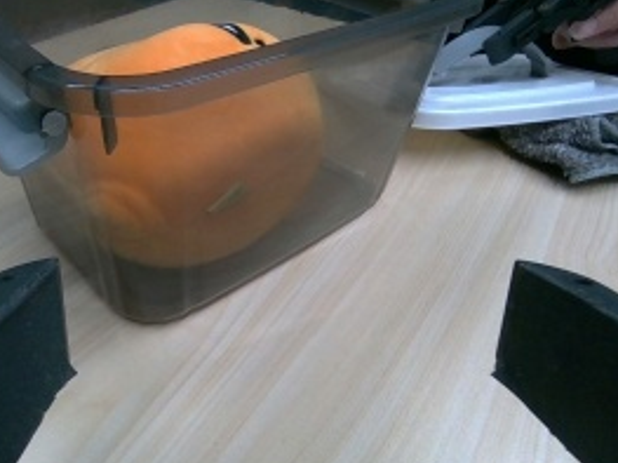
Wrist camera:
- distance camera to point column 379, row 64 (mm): 246
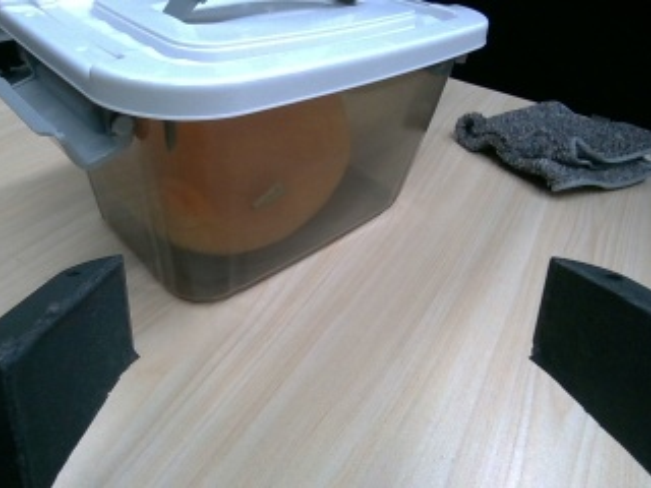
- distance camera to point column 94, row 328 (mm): 72
